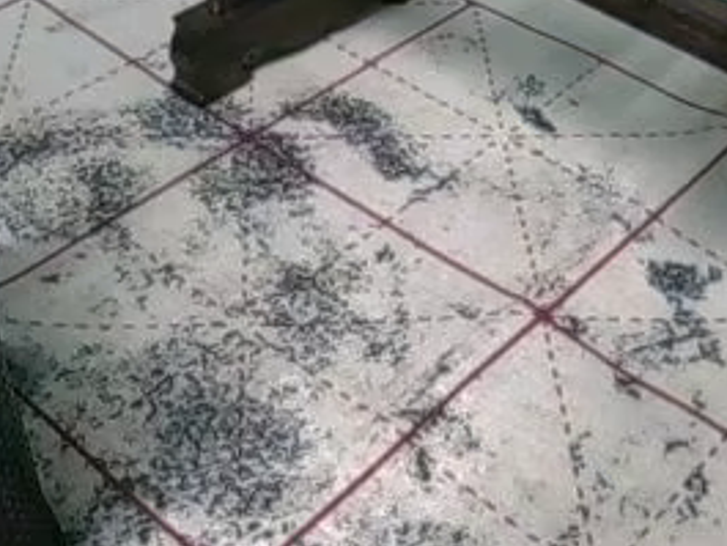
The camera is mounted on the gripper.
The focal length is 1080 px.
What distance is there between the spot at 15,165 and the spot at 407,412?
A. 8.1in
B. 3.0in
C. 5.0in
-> C
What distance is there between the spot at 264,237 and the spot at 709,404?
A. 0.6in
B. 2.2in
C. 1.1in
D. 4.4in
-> D
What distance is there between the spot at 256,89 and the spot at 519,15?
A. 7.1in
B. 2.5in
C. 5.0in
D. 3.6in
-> D
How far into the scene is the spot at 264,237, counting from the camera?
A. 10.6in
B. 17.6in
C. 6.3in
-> A
